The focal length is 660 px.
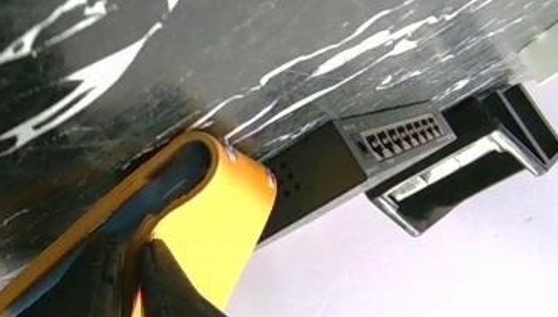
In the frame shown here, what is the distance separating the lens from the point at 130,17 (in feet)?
0.25

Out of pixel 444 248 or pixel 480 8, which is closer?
pixel 480 8

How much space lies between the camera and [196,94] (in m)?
0.12

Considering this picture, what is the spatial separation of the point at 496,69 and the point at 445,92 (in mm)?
53

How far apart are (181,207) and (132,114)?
0.04 m

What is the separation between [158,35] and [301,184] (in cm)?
17.4

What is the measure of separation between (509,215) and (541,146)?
0.964 feet

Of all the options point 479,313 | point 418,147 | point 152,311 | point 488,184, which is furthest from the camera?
point 479,313

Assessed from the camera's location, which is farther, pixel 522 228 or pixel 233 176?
pixel 522 228

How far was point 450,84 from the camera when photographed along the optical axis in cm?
37.2

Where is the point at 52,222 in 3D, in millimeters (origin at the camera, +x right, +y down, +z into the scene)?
(-55, 16, 154)

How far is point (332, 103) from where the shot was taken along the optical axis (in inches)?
8.53

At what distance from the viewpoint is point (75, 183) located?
13.1 centimetres

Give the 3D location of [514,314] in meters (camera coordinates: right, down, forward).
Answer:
(0.283, 0.194, 0.890)

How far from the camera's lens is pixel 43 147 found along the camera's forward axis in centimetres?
10.0

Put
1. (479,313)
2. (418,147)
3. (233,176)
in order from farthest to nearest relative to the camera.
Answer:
1. (479,313)
2. (418,147)
3. (233,176)

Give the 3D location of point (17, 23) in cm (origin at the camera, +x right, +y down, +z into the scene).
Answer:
(-2.6, -1.4, 6.3)

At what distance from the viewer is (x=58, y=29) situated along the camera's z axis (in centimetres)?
6.9

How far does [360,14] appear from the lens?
0.445ft

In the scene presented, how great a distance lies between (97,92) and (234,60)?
0.102ft

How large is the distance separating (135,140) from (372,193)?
1.572 feet

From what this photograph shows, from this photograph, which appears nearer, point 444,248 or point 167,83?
point 167,83

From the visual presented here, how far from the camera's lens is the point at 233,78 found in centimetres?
12.6
